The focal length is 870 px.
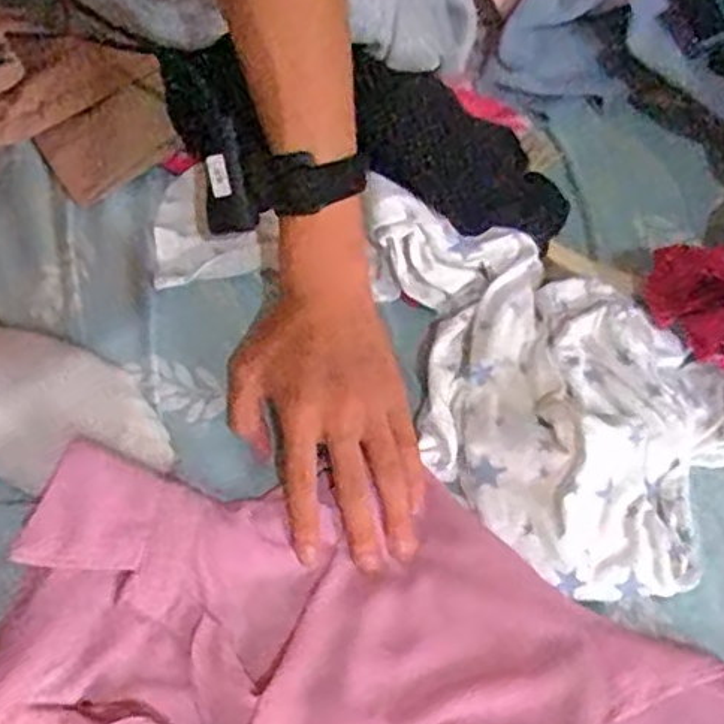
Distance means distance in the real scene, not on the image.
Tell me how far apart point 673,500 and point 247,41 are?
37.1 cm

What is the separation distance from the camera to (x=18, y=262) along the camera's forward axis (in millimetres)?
613

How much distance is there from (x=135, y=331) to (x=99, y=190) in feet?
0.396

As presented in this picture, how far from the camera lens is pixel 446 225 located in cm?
58.2

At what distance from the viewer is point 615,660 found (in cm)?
47.7

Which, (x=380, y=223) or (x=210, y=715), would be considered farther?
(x=380, y=223)

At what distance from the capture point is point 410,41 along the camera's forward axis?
59.6cm

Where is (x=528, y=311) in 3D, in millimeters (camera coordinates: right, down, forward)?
(114, -34, 591)

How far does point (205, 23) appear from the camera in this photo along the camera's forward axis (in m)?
0.642

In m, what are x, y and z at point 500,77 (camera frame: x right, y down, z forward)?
(0.118, -0.244, 0.740)

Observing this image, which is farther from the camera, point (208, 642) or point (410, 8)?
point (410, 8)

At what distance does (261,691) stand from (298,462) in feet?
0.422

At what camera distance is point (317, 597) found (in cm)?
50.0

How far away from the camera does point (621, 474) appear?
0.523 m

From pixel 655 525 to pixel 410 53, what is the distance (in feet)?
1.160

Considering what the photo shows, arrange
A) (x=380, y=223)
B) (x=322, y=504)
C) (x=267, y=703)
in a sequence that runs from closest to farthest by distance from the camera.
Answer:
(x=267, y=703) < (x=322, y=504) < (x=380, y=223)

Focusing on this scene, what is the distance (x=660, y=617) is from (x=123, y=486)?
12.79 inches

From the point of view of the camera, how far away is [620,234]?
26.56 inches

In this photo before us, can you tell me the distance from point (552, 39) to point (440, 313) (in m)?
0.283

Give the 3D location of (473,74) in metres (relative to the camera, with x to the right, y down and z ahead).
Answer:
(0.096, -0.249, 0.748)

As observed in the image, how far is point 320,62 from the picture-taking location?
470 millimetres

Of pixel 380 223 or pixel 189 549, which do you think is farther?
pixel 380 223

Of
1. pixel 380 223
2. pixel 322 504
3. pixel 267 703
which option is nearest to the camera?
pixel 267 703
